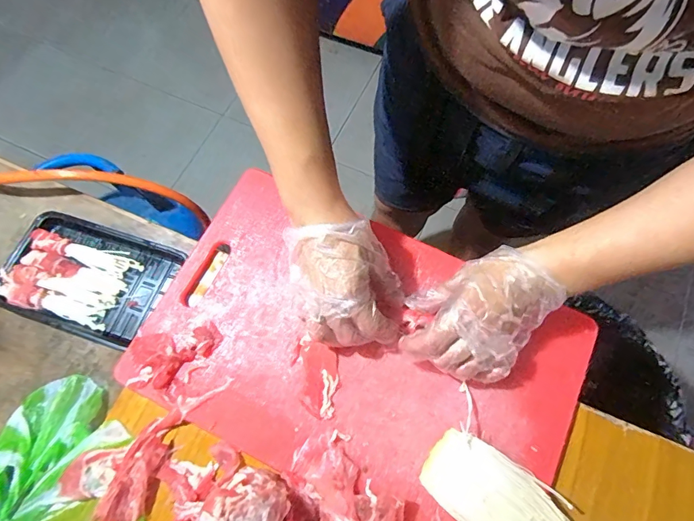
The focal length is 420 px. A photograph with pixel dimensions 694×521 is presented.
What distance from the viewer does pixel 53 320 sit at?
1.762ft

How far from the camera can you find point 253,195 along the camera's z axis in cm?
49.7

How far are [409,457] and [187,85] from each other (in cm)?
142.8

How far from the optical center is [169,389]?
0.429 metres

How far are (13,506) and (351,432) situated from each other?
1.196ft

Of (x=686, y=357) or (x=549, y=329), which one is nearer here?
(x=549, y=329)

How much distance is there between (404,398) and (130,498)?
271mm

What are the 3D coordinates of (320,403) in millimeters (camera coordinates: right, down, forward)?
(-25, 142, 416)

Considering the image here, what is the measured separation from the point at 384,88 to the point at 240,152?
3.048ft

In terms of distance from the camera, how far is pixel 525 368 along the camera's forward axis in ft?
1.367

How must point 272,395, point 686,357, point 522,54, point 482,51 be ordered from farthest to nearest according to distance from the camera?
point 686,357 → point 272,395 → point 482,51 → point 522,54

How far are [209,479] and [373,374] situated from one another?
0.605ft

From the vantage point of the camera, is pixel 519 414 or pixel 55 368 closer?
pixel 519 414

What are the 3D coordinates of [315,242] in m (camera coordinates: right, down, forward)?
(-0.027, -0.016, 0.375)

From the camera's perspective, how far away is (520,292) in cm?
36.6

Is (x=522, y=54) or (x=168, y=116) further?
(x=168, y=116)

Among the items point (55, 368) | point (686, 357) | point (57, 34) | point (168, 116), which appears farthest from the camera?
point (57, 34)

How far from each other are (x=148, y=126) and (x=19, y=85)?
41.7 cm

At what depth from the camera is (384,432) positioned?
407 mm

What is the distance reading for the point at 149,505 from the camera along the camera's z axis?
1.346 ft

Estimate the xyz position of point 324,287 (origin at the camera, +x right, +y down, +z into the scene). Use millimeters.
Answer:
(-19, 25, 380)

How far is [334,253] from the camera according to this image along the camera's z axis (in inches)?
14.74

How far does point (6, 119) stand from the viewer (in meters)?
1.317
